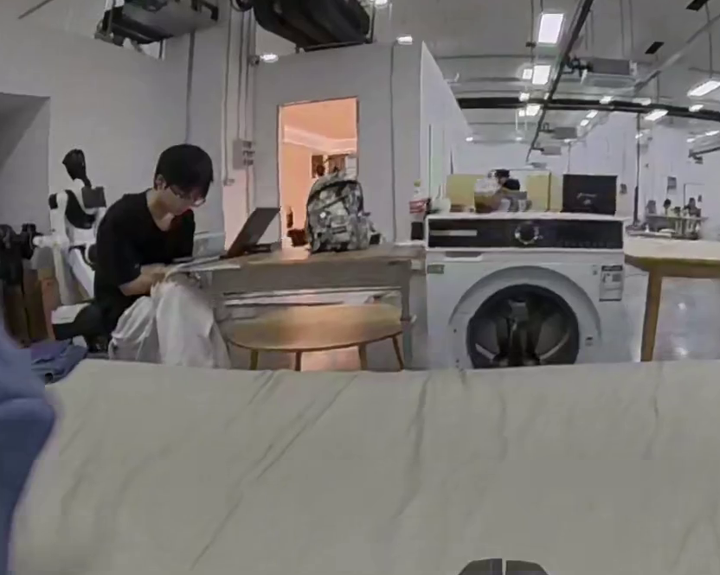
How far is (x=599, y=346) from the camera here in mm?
1344

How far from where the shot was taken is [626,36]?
23.540 feet

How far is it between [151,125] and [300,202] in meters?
2.510

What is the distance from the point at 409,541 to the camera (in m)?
0.426

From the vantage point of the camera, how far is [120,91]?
534.8 cm

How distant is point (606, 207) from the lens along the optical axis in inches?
280.16

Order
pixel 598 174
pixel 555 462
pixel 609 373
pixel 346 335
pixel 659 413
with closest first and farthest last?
pixel 555 462
pixel 659 413
pixel 609 373
pixel 346 335
pixel 598 174

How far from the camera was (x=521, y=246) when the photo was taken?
134.2 cm

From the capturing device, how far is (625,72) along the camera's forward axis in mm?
6868

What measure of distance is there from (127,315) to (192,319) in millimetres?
316

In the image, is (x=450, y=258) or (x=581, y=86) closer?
(x=450, y=258)

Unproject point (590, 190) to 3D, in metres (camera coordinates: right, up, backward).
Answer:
(3.580, 1.639, -7.169)

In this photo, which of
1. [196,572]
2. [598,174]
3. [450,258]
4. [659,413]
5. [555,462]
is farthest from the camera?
[598,174]

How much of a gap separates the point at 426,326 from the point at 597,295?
53.2cm

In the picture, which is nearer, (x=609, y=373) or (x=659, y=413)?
(x=659, y=413)

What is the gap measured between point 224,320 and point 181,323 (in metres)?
0.234

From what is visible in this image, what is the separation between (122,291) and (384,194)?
4891 millimetres

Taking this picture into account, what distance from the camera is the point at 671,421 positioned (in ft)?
1.881

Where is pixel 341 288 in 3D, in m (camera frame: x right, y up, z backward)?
(-0.064, -0.002, -1.688)

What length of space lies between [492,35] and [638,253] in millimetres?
7888

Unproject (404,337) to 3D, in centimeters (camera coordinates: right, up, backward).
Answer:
(16.2, -18.4, -180.5)

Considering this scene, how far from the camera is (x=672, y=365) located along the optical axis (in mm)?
785

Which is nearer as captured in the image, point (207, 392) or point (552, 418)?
point (552, 418)
